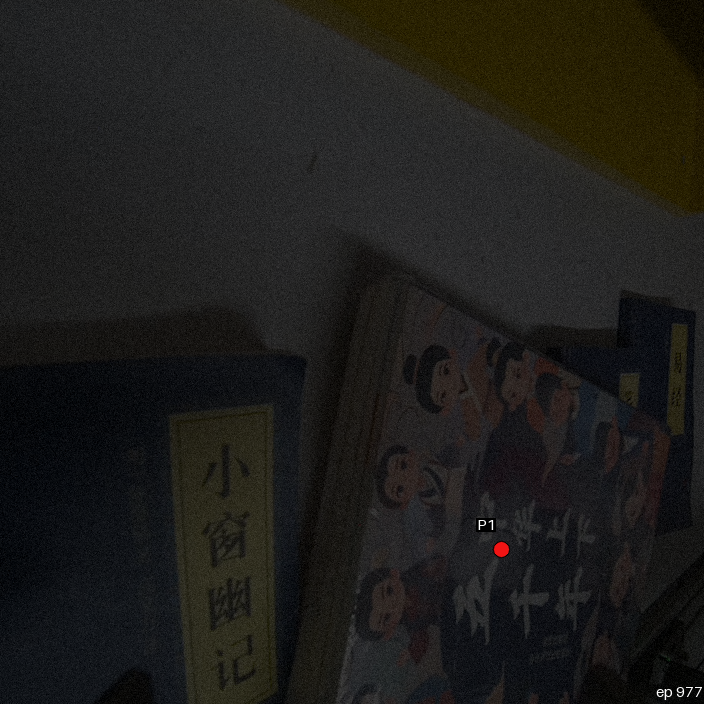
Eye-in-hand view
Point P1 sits thirteen centimetres from the gripper's fingertips.
